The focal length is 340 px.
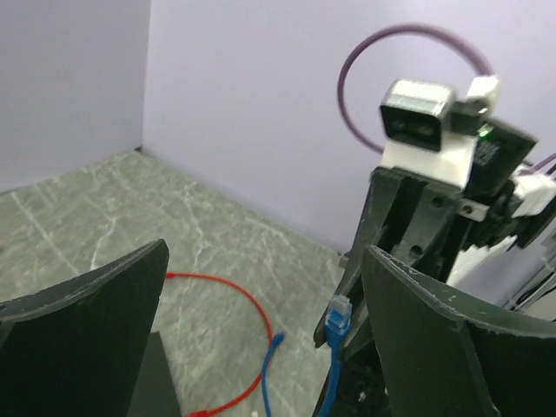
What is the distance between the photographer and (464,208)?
8.77 inches

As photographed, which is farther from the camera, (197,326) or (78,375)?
(197,326)

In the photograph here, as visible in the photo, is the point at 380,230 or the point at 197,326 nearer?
the point at 380,230

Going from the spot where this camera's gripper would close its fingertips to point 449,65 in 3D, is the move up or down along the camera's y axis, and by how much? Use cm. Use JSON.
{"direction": "up", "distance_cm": 27.7}

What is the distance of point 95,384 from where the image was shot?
3.63 inches

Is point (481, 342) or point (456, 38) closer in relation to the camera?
point (481, 342)

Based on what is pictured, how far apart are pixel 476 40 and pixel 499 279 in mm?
484

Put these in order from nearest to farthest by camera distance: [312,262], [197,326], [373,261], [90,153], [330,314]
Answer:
[373,261], [330,314], [197,326], [312,262], [90,153]

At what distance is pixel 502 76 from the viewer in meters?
0.579

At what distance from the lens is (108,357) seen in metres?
0.099

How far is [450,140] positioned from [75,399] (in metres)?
0.232

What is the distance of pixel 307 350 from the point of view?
0.572 meters

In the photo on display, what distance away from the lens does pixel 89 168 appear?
0.821m

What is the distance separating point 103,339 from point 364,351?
53.9 cm

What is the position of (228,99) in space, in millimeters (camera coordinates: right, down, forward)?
(-114, -265, 808)

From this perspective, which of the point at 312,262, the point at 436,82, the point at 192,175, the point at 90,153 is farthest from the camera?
the point at 192,175

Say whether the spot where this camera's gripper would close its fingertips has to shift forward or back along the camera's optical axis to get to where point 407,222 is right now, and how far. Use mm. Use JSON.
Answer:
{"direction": "forward", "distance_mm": 88}

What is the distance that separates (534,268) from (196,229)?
27.70 inches

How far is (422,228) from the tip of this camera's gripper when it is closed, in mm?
117

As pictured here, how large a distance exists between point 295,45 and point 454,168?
570mm

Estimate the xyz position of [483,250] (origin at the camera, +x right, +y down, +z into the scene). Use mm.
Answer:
(310, 60, 506)

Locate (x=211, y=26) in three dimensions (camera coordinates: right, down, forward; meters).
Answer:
(-0.144, -0.407, 0.746)

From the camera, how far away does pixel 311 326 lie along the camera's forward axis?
24.31 inches

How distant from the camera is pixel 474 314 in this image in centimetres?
7.5

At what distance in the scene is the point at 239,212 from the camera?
0.842m

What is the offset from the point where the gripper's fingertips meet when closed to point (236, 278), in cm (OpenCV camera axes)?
(-7.2, 11.4, 51.2)
